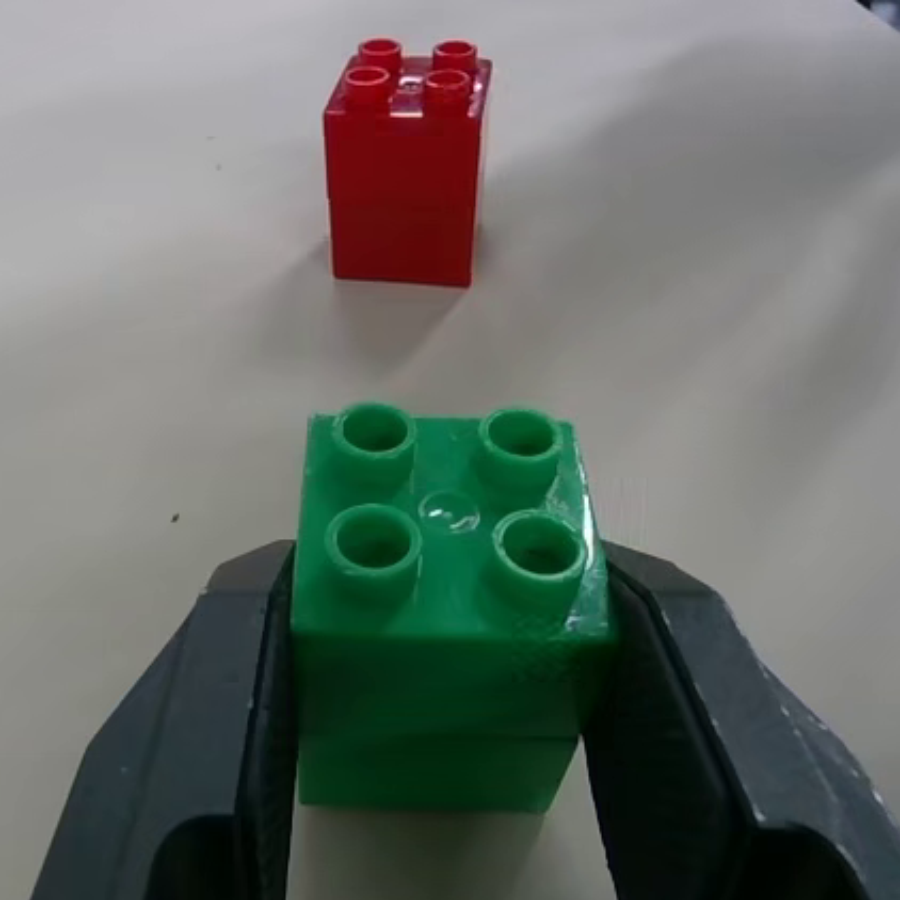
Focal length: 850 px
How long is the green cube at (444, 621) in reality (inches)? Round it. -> 2 inches.
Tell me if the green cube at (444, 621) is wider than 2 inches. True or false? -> False.
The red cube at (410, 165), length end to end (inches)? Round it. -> 2 inches.
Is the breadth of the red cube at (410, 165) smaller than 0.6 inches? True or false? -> False.
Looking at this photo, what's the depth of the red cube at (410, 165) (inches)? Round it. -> 7 inches.
